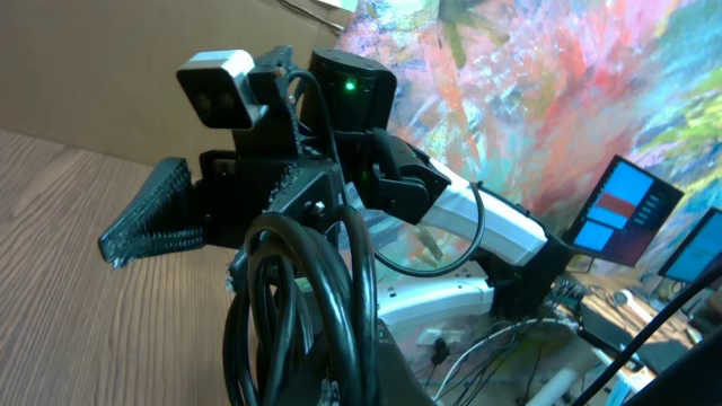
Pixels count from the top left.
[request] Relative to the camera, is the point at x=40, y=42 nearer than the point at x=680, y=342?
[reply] yes
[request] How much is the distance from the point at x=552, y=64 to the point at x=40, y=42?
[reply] 119.3cm
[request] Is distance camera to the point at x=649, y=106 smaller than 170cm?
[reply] yes
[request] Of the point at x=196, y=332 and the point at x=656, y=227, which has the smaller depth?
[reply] the point at x=196, y=332
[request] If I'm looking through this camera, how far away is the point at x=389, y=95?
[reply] 30.2cm
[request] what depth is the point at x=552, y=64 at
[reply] 104.9cm
